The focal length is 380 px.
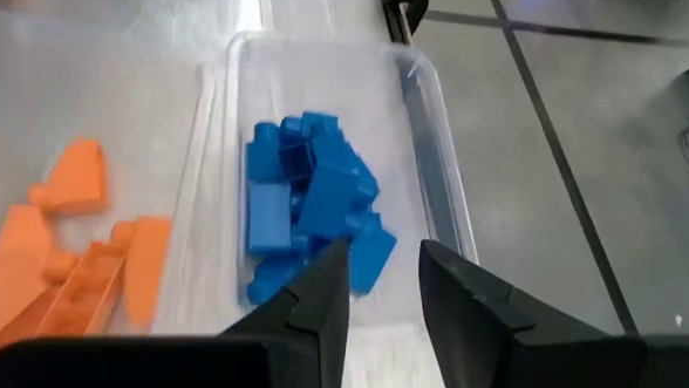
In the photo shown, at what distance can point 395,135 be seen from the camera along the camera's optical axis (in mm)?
511

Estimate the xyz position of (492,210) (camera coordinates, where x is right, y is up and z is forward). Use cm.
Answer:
(61.2, -6.8, 156.6)

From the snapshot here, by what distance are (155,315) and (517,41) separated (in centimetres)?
225.7

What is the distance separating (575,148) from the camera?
184.1 centimetres

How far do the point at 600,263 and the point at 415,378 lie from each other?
158.5 cm

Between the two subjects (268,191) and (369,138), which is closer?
(268,191)

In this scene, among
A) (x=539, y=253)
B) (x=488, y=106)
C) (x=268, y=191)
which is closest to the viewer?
(x=268, y=191)

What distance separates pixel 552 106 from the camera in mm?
1921

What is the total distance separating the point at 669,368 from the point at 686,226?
2431 mm

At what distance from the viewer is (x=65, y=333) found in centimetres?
28.4

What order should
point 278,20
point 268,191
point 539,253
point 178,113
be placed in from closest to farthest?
point 268,191 → point 178,113 → point 278,20 → point 539,253

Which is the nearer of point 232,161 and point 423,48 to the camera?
point 232,161

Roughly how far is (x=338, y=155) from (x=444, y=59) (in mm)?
1670

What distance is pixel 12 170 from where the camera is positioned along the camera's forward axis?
0.367m

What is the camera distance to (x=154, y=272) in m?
0.329

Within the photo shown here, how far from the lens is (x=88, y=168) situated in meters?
0.354

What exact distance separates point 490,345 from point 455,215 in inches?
10.09

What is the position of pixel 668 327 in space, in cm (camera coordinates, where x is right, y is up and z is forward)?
(136.1, -56.1, 157.3)

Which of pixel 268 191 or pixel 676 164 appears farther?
pixel 676 164

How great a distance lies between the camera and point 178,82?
0.457 metres

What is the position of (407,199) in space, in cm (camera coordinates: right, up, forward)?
(7.8, -0.7, 47.6)

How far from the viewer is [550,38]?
2.149 m
